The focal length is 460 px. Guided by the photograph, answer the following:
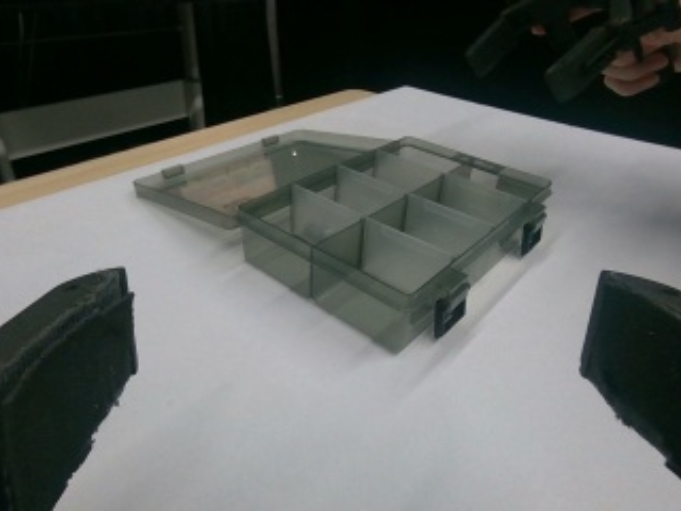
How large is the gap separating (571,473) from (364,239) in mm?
159

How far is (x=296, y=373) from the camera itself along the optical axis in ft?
0.768

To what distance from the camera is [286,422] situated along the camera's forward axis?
20.9cm

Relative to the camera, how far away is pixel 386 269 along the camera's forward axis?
28.7 cm

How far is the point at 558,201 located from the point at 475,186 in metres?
0.118

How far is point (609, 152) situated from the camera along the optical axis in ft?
1.686

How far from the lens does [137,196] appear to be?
0.375 meters

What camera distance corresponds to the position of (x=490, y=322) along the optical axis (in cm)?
27.5

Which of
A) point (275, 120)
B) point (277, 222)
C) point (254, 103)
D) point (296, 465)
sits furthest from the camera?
point (254, 103)

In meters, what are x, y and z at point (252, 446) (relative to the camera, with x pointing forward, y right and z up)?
(0.199, -0.039, -0.083)

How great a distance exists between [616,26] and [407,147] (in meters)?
0.173

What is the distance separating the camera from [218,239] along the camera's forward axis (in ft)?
1.085

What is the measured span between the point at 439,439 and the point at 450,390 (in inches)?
1.16

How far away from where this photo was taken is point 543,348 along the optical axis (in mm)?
261

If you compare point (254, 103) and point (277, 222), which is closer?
point (277, 222)

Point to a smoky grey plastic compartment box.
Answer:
(399,228)

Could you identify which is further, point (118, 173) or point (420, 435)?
point (118, 173)

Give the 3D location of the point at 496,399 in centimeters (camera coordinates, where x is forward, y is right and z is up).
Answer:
(22.9, 7.6, -7.0)
